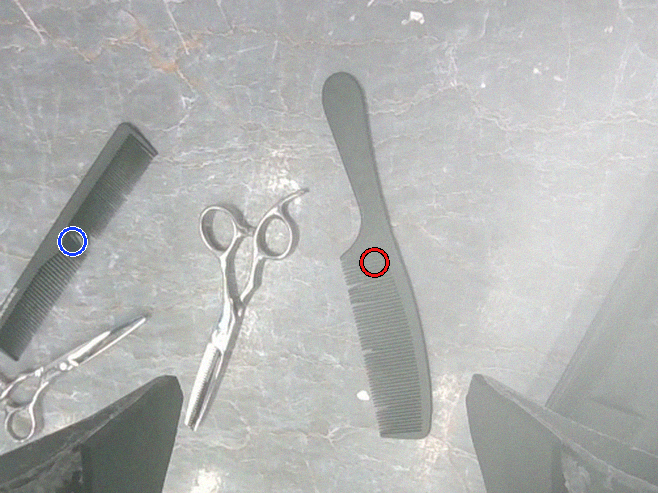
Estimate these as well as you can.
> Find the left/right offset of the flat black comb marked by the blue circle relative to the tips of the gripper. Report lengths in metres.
The lateral move that lines the hand up with the flat black comb marked by the blue circle is 0.158 m to the left.
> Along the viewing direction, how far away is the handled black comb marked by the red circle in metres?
Relative to the camera, the handled black comb marked by the red circle sits at a depth of 0.283 m.
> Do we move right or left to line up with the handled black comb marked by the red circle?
For alignment with the handled black comb marked by the red circle, the direction of travel is right.
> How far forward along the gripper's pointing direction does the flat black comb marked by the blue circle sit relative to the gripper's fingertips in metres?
Counting only the direction the gripper points, the flat black comb marked by the blue circle is ahead of the jaw tips by 0.161 m.
